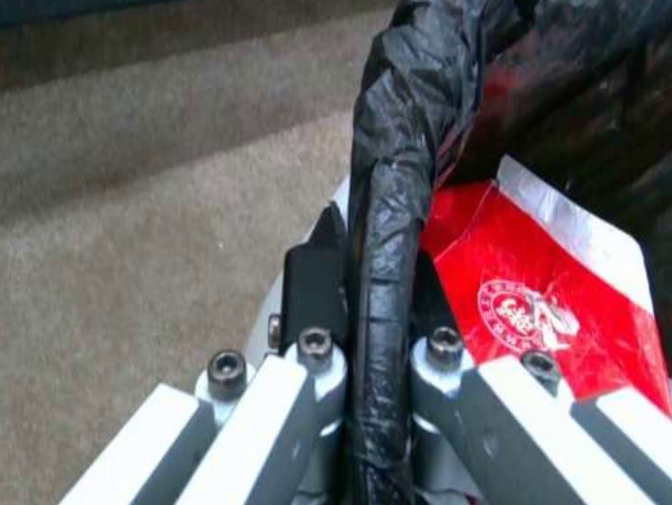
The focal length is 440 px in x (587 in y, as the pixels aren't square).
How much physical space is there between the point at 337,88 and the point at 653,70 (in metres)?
0.46

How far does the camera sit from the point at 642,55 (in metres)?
0.19

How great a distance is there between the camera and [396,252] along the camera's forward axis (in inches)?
3.88

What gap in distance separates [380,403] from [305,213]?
1.443ft

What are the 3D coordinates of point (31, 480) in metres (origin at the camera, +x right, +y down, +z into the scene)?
(-0.243, 0.136, 0.339)

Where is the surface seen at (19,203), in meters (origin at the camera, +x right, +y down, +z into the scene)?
(-0.310, -0.036, 0.411)

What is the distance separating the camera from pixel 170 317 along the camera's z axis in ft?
1.39

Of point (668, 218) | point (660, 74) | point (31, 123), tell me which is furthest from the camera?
point (31, 123)

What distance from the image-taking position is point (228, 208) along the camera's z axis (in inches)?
19.29

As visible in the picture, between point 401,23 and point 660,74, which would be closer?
point 401,23

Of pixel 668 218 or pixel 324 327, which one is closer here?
pixel 324 327

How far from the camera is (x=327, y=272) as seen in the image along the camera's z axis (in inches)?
4.24

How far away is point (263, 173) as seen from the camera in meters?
0.52

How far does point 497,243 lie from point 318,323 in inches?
6.07

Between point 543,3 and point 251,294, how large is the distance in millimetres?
358

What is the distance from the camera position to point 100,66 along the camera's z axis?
49.8cm

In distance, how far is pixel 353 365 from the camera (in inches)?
3.64
